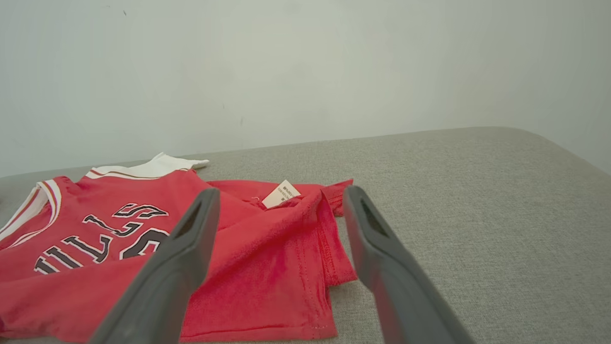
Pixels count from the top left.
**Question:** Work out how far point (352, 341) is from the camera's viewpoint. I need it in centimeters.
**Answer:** 20.0 cm

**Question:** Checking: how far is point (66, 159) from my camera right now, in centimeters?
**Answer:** 73.2 cm

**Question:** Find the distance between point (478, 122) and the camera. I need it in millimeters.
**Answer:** 658 mm

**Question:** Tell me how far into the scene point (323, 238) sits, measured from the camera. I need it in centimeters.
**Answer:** 23.2 cm

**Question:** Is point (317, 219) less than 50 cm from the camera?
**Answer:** yes

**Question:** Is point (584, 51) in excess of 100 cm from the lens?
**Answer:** no

